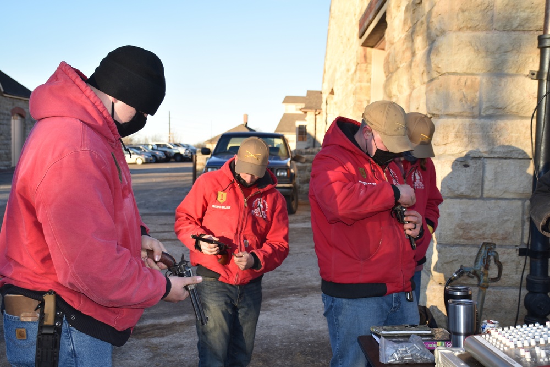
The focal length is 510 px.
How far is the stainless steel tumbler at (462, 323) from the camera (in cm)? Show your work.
Edge pixels: (460, 298), (462, 347)
True size: about 21.3 cm
Apparent size = sqrt((462 - 460)^2 + (347 - 298)^2) = 49 px
Depth = focal length * true size / apparent size = 510 * 21.3 / 49 = 221.7 cm
